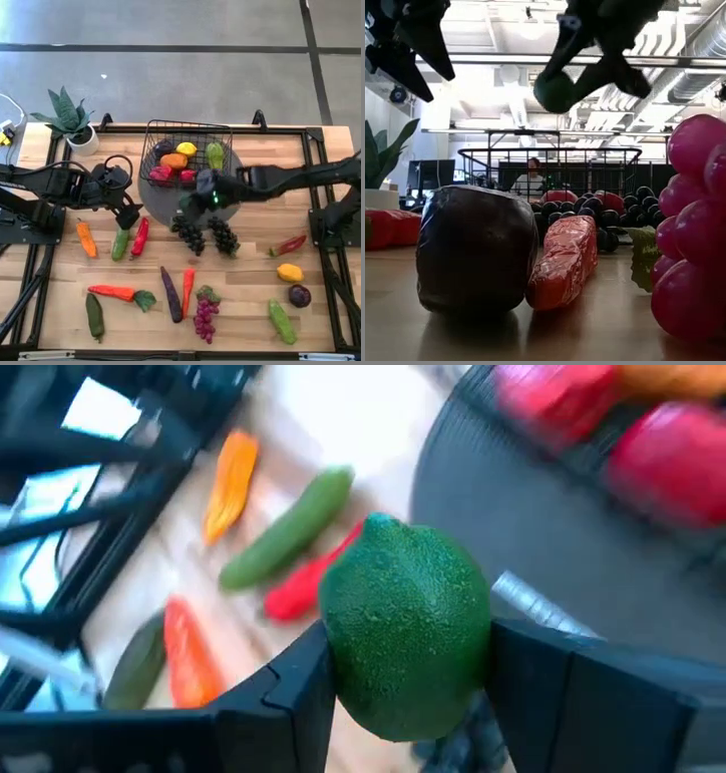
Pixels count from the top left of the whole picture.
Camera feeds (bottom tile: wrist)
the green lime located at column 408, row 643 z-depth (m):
0.085
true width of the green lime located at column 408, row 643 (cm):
4.1
